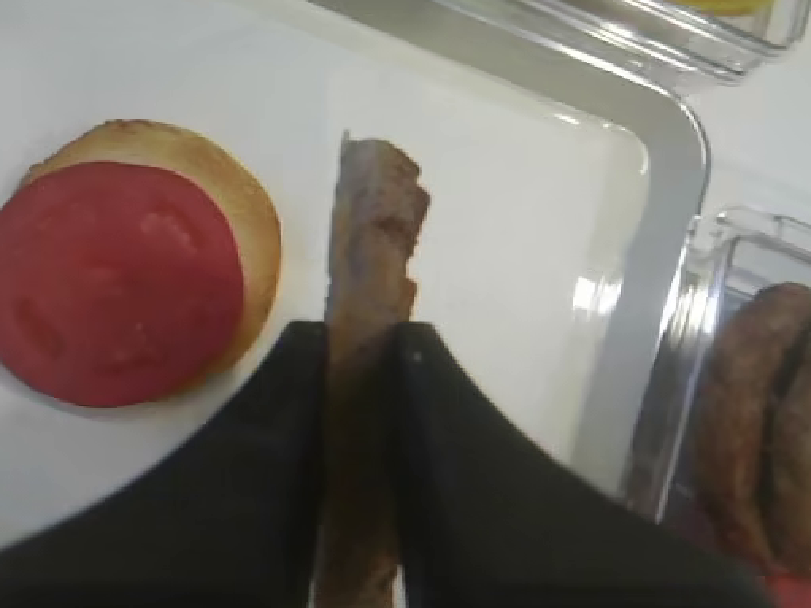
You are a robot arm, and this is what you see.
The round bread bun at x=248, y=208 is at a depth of 11 inches.
